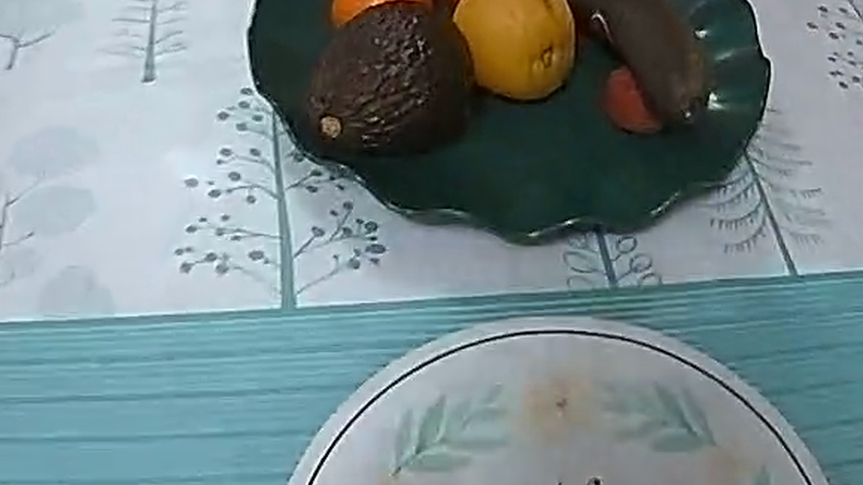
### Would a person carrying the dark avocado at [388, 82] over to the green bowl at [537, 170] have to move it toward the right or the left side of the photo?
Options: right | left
right

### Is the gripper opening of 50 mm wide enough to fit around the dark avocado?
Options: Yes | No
No

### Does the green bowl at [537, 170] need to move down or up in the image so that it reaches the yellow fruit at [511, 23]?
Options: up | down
up

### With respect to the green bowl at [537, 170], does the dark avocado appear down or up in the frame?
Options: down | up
up

